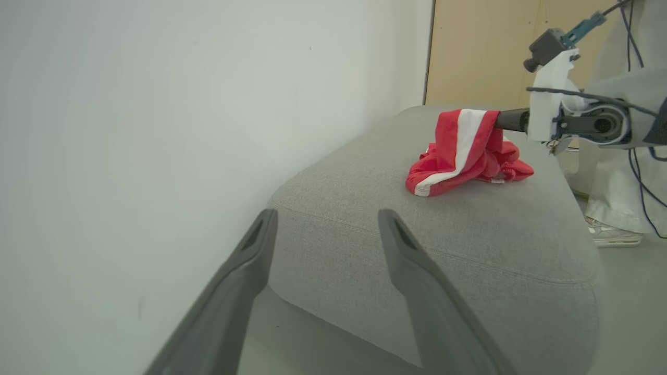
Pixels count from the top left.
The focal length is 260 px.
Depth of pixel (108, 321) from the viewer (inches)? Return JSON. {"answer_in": 15.6}
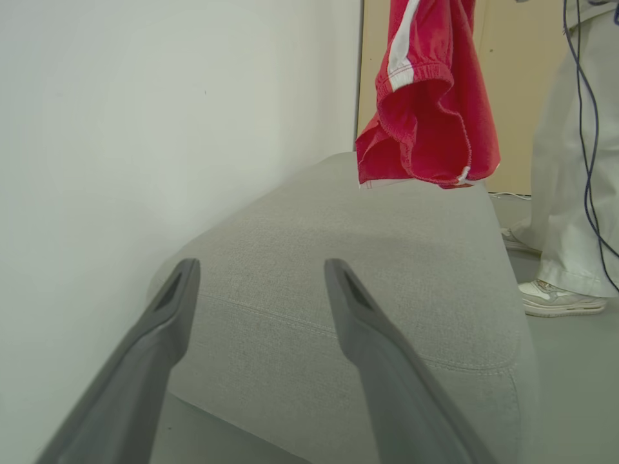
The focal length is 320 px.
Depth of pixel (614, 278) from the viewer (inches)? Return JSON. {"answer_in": 32.5}
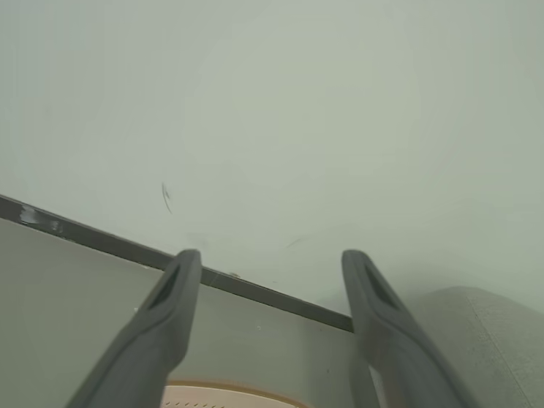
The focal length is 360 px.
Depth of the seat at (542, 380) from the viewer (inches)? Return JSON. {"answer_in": 18.0}
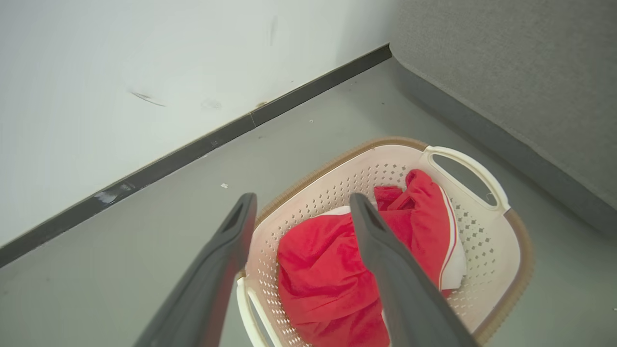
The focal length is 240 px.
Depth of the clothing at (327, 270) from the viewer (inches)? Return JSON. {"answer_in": 10.9}
